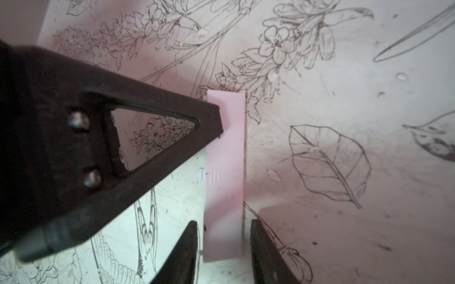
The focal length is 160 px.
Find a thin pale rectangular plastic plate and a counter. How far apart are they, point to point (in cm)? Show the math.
Thin pale rectangular plastic plate: pixel (225, 172), depth ≈ 9.9 cm
Counter: pixel (344, 73), depth ≈ 8.5 cm
Gap across the image ≈ 8.2 cm
Depth gap = 9.9 - 8.5 = 1.4 cm
Straight-line distance = √(gap across the image² + depth gap²) = √(8.2² + 1.4²) = 8.3 cm
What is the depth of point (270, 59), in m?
0.098
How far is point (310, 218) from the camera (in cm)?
8.9
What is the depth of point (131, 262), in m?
0.131
